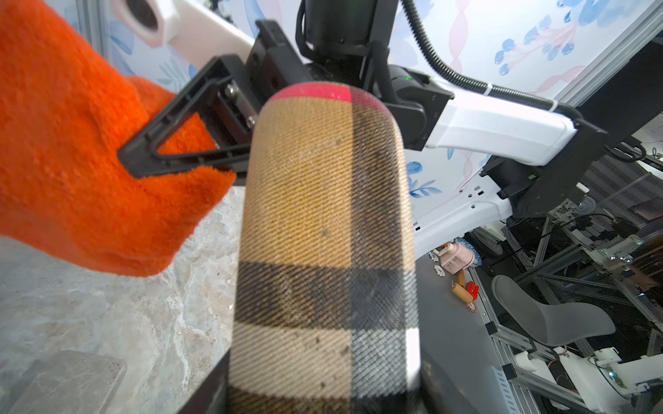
is the cloth at pixel x=72, y=143 further away than 200mm from cam
(A) Yes (B) No
-> (B)
If I'm looking through this camera, how far away is the case at pixel x=323, y=233?
(A) 120mm (B) 67mm
-> (B)
What is the Euclidean distance between the point at x=318, y=258 and the case at pixel x=323, y=233?
-> 7mm
Determine whether the point at x=181, y=153 or the point at x=318, y=258 is closer to the camera.
(A) the point at x=318, y=258 (B) the point at x=181, y=153
-> (A)
Give me the direct distance from the point at x=457, y=363 to the cloth at pixel x=72, y=143.
(A) 357mm (B) 704mm
-> (B)
Pick the nearer of the point at x=323, y=166 and the point at x=457, y=363.
(A) the point at x=457, y=363 (B) the point at x=323, y=166
-> (B)
